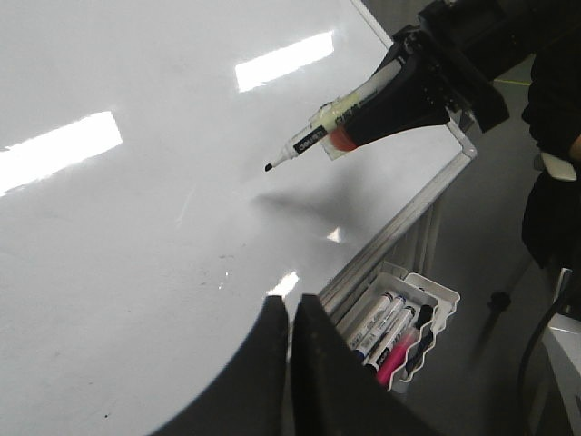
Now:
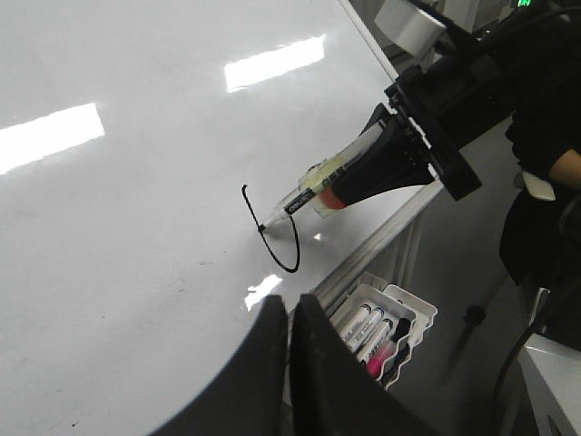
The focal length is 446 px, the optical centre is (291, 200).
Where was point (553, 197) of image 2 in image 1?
[574, 177]
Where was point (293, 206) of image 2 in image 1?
moved
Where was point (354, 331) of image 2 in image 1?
[376, 319]
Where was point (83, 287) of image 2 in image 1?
[110, 284]
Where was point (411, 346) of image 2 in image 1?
[435, 333]
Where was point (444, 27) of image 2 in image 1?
moved
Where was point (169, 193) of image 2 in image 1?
[186, 190]
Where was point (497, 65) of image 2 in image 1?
moved
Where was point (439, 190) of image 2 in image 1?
[457, 174]
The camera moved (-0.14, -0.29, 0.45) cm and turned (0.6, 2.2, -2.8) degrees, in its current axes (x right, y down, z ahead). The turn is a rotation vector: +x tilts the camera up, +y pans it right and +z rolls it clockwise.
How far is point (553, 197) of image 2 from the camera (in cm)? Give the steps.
In image 1: (574, 177)
Lens distortion: small
Corrected for the turn = (574, 177) rotated by (-0.6, -2.2, 2.8) degrees = (551, 195)
Shift in x = 551 − 553 = -2 px, too small to triangulate
Depth ≈ 100.6 cm
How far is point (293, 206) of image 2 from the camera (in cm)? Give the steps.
In image 1: it moved, so can't triangulate
Depth ≈ 35.2 cm
